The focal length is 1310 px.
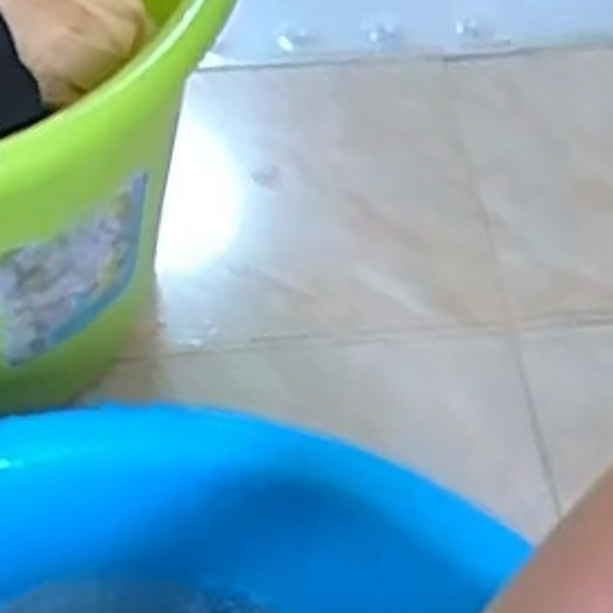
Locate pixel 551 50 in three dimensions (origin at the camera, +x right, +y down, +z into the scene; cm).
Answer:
(16.5, -17.3, 88.9)

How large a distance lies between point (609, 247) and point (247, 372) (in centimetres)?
24.1

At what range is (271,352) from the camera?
0.75m

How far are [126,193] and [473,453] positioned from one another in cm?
27.3

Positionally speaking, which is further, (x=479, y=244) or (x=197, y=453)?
(x=479, y=244)

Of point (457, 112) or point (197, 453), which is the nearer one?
point (197, 453)

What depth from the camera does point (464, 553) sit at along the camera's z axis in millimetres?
546

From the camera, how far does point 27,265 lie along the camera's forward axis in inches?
21.47

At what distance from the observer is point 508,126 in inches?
33.73

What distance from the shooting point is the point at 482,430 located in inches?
29.28

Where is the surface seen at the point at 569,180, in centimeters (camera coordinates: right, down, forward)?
(16.5, -8.0, 83.9)

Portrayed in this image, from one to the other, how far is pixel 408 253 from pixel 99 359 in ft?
0.65

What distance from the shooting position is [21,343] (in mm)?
607

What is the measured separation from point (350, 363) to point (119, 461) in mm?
239

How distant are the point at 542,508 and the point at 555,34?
34.6 centimetres

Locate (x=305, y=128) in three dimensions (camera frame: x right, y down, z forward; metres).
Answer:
(-0.001, -0.115, 0.847)

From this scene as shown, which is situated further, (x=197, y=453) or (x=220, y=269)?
(x=220, y=269)

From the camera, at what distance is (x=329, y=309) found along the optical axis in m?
0.77

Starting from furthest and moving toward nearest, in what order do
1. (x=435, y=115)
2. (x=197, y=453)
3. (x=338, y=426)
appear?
(x=435, y=115) > (x=338, y=426) > (x=197, y=453)

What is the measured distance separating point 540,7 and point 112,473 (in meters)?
0.52

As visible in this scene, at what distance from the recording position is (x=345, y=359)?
2.478 feet

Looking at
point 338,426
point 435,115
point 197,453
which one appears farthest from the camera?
point 435,115

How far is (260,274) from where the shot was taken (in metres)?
0.78
